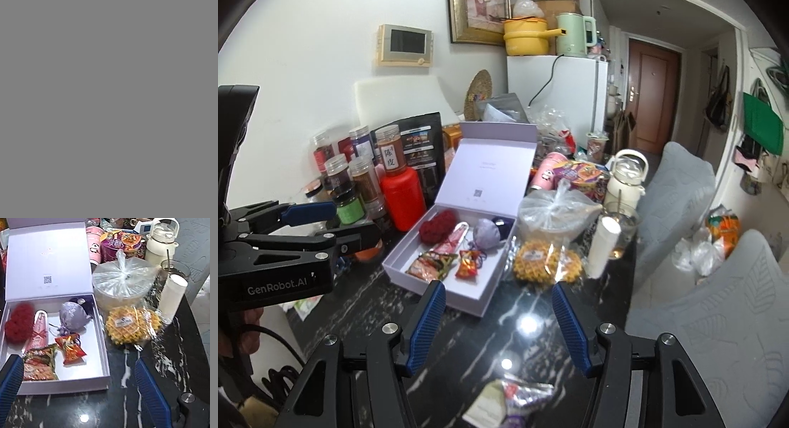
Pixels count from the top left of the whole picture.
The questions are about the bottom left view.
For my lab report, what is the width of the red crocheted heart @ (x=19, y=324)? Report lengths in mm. 62 mm
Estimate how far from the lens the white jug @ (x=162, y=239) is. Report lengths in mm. 547 mm
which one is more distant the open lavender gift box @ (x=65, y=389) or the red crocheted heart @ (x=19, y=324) The red crocheted heart
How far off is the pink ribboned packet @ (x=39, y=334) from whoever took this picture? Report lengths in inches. 18 in
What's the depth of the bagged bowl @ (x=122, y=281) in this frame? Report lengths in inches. 18 in
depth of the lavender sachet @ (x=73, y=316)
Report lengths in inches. 17 in
